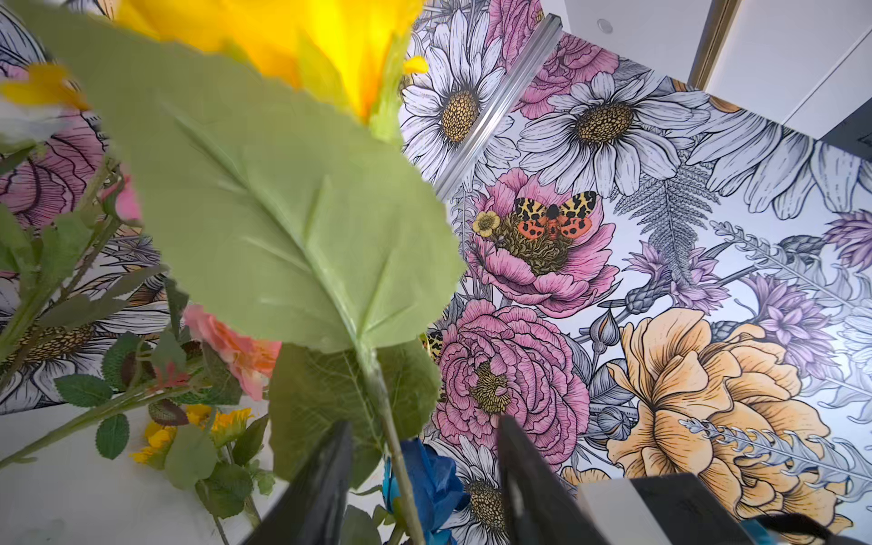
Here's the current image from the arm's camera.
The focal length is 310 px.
Guess the length of the green leaf at pixel (113,432). Measure in m. 0.029 metres
i need the depth for the green leaf at pixel (113,432)
Measure in m. 0.215 metres
